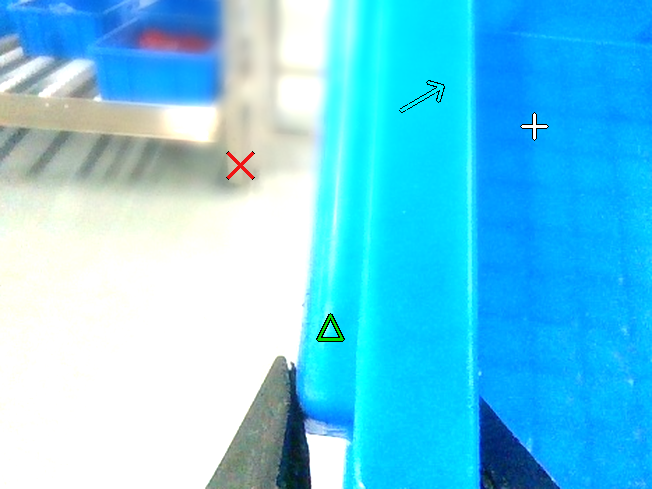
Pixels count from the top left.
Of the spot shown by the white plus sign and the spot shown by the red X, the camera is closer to the spot shown by the white plus sign.
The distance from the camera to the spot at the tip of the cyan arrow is 8.4 centimetres.
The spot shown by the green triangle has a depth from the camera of 7.8 centimetres.
